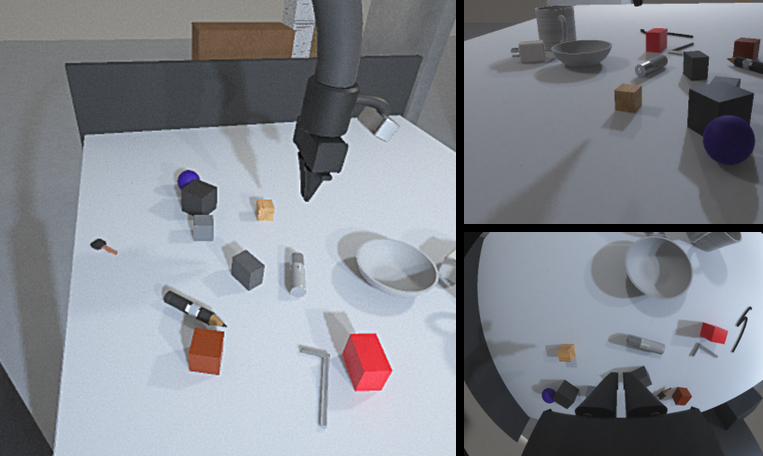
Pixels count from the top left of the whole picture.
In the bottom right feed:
**Question:** Please say if the block seen at 642,376 is on the left or right of the tool.
1. left
2. right
**Answer:** 2. right

**Question:** Please say if the marker is on the left or right of the tool.
1. right
2. left
**Answer:** 1. right

**Question:** Please say if the cube seen at 566,352 is on the left or right of the tool.
1. left
2. right
**Answer:** 1. left

**Question:** Please say if the hex key is on the left or right of the tool.
1. left
2. right
**Answer:** 2. right

**Question:** Please say if the bowl is on the left or right of the tool.
1. left
2. right
**Answer:** 2. right

**Question:** Please say if the battery is on the left or right of the tool.
1. left
2. right
**Answer:** 2. right

**Question:** How much reach is still needed along the approach axis to get level with the block seen at 642,376?
1. 8.0 cm
2. 4.5 cm
3. 1.5 cm
4. 2.6 cm
**Answer:** 1. 8.0 cm

